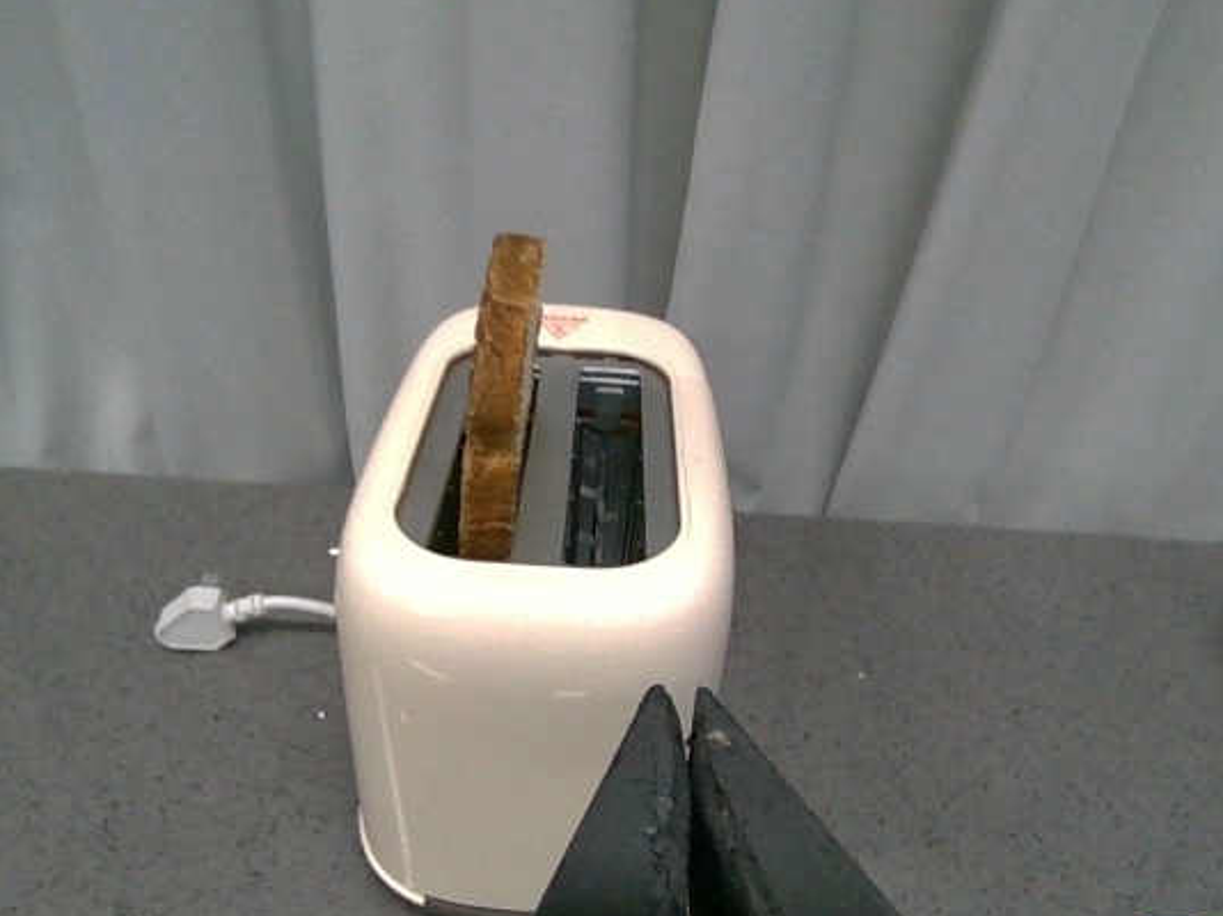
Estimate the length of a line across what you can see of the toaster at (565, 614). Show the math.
True span ≈ 12.0 cm
Edges: (337, 614), (729, 614)
Span in the image = 729 - 337 = 392 px
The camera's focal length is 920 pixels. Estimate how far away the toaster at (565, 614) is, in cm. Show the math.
Depth = focal length × true span / span in the image = 920 × 12.0 / 392 = 28.2 cm
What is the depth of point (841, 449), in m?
0.565
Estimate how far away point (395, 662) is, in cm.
27.3
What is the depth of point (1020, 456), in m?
0.559
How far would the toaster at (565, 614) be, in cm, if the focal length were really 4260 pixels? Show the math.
Depth = focal length × true span / span in the image = 4260 × 12.0 / 392 = 130.4 cm
